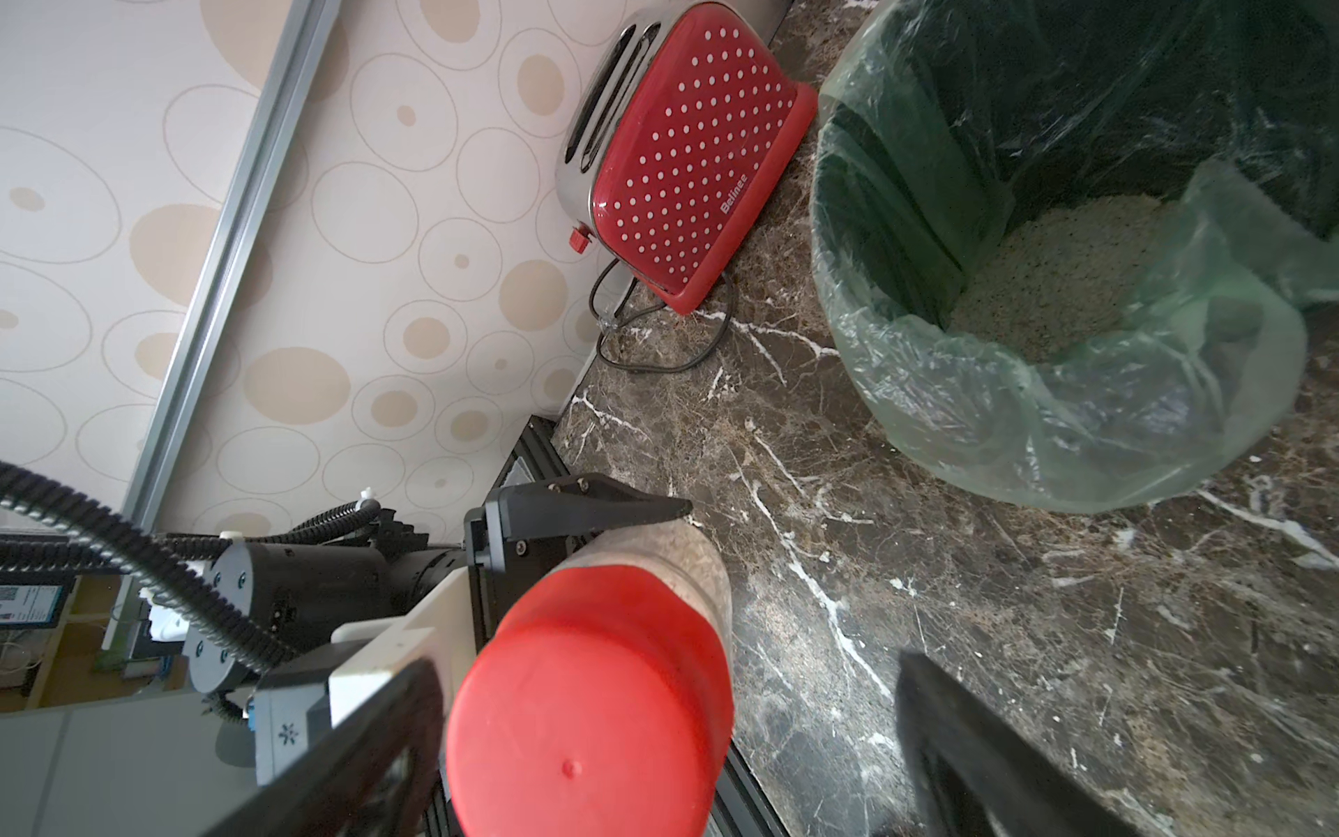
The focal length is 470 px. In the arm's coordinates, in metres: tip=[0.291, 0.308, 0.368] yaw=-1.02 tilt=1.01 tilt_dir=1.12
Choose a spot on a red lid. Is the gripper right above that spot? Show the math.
Red lid: at (593, 710)
Going straight down, the gripper lands at: (975, 616)
Offset right in the picture ~ -0.021 m
Offset up in the picture ~ -0.008 m
Picture right, in the arm's axes = (cos(yaw), sin(yaw)) = (cos(-1.02), sin(-1.02)) = (0.523, -0.852)
Picture up, in the arm's axes = (-sin(yaw), cos(yaw)) = (0.852, 0.523)
Move = offset right * picture right + offset up * picture up = -0.021 * (0.523, -0.852) + (-0.008) * (0.852, 0.523) = (-0.018, 0.014) m
Target = tip + move = (0.291, 0.308) + (-0.018, 0.014) = (0.273, 0.322) m
Length of the move = sqrt((-0.018)**2 + 0.014**2) = 0.023 m
Lined up (within 0.02 m)? 0.023 >= 0.02, so no
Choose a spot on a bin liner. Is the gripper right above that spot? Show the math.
Bin liner: at (1001, 109)
Going straight down, the gripper lands at: (975, 616)
Offset right in the picture ~ 0.084 m
Offset up in the picture ~ 0.258 m
Picture right, in the arm's axes = (cos(yaw), sin(yaw)) = (cos(-1.02), sin(-1.02)) = (0.523, -0.852)
Picture up, in the arm's axes = (-sin(yaw), cos(yaw)) = (0.852, 0.523)
Move = offset right * picture right + offset up * picture up = 0.084 * (0.523, -0.852) + 0.258 * (0.852, 0.523) = (0.264, 0.063) m
Target = tip + move = (0.291, 0.308) + (0.264, 0.063) = (0.555, 0.371) m
Length of the move = sqrt(0.264**2 + 0.063**2) = 0.271 m
Lined up (within 0.02 m)? 0.271 >= 0.02, so no
